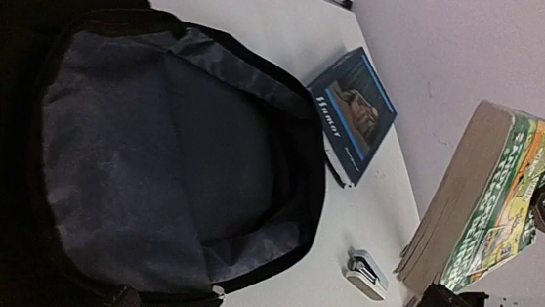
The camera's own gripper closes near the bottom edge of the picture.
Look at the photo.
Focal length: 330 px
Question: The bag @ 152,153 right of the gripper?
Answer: No

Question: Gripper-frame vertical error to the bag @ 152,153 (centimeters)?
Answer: 3.4 cm down

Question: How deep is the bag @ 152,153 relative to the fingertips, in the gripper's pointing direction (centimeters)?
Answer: Around 16.2 cm

